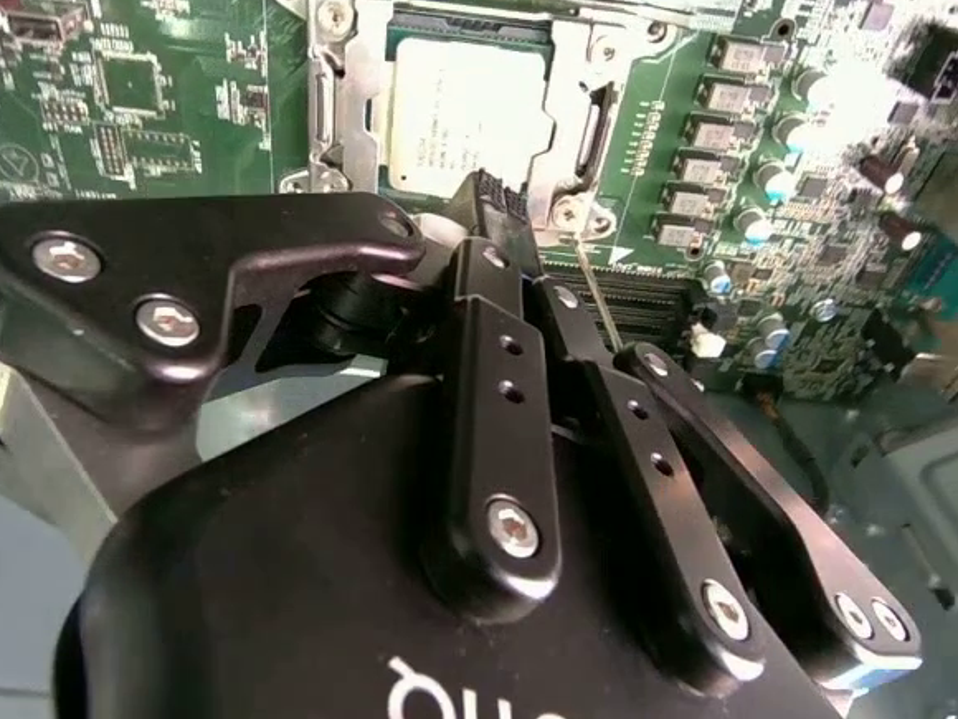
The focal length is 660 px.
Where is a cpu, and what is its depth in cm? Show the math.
Position in the image: (464, 108)
Edges: (385, 112), (551, 128)
Apparent size = √((551 − 385)² + (128 − 112)²) = 167 px
Real size ≈ 4.6 cm
Depth = focal length × real size ÷ apparent size = 660 × 4.6 ÷ 167 = 18.2 cm
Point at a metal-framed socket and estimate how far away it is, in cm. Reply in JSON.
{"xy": [344, 91], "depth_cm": 17.5}
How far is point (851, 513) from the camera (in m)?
0.204
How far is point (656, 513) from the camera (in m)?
0.080
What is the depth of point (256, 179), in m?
0.199
